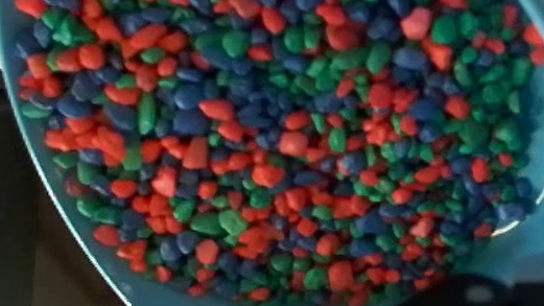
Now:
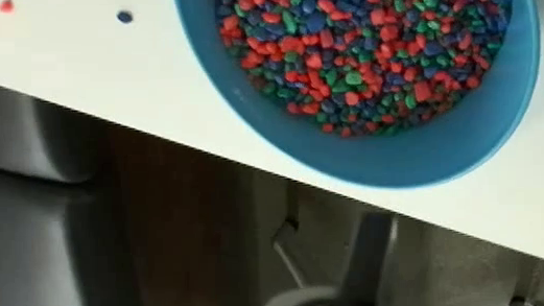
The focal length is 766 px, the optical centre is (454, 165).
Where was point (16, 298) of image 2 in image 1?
out of view
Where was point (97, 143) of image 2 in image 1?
hidden
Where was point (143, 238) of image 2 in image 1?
hidden
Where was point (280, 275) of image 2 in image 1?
hidden
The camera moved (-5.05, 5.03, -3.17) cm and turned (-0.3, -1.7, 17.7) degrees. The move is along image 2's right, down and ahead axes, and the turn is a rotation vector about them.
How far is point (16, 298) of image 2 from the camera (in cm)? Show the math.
In image 1: out of view, so can't triangulate
Depth by eye: about 117.1 cm
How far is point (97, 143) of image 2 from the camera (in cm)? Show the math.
In image 1: hidden, so can't triangulate
Depth by eye: about 101.4 cm
